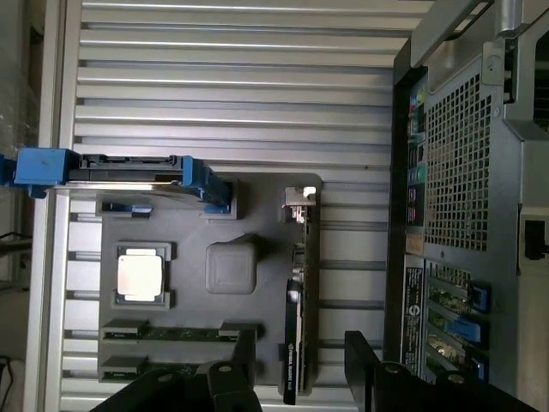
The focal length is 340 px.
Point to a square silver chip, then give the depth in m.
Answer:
[140, 276], 0.318 m

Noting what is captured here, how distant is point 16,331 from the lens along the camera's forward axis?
118.1cm

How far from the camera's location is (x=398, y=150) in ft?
1.057

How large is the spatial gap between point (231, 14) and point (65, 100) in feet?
0.639

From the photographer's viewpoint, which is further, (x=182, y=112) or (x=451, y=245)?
(x=182, y=112)

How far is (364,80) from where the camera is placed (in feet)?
1.129

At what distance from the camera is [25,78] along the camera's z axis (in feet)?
3.654

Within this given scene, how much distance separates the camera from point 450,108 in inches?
9.62

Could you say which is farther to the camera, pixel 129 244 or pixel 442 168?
pixel 129 244

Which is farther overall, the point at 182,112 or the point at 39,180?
the point at 182,112

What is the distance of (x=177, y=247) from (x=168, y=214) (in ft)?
0.113

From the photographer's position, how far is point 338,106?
0.344 m

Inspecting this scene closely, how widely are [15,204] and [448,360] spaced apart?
1.309 metres

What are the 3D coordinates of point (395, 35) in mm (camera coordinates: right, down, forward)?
(125, -180, 345)

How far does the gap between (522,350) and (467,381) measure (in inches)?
3.79

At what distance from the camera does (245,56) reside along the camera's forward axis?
0.347m

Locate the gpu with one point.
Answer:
(297, 330)

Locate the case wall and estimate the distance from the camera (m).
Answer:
(464,215), 0.223 m

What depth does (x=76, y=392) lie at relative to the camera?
339 mm

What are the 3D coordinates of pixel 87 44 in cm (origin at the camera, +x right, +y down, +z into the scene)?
(-19.7, -17.5, 35.3)
